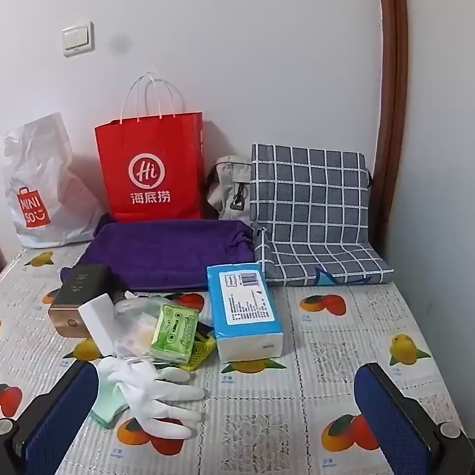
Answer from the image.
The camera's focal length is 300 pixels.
[request] Moving sideways at a steady speed, the white glove would exit the picture quickest by heading which way, right or left?
[reply] left
[request] Would the centre of the photo get closer to the white glove if the white glove were nudged slightly leftward?
[reply] no
[request] Claim one: the white plastic bag at pixel column 53, row 207 is longer than the blue tissue box at pixel column 249, row 331. Claim two: the white plastic bag at pixel column 53, row 207 is shorter than the blue tissue box at pixel column 249, row 331. Which one can be rejected, claim one or claim two?
[reply] claim two
